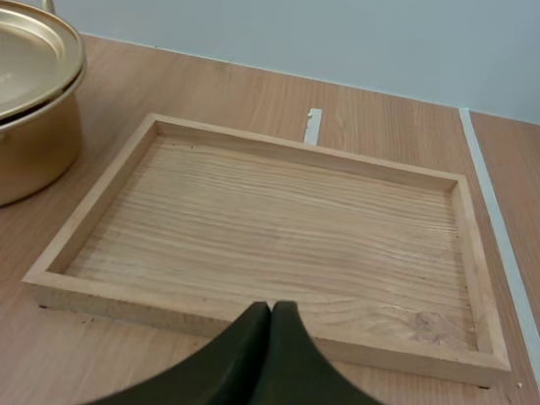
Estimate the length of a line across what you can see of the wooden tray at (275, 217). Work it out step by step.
Actual size ≈ 26.2 cm
Edges: (78, 206), (490, 282)
Size in the image = √((490 − 78)² + (282 − 206)²) = 419 px
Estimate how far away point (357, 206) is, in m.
0.290
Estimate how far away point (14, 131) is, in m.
0.212
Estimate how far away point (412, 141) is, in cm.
37.5
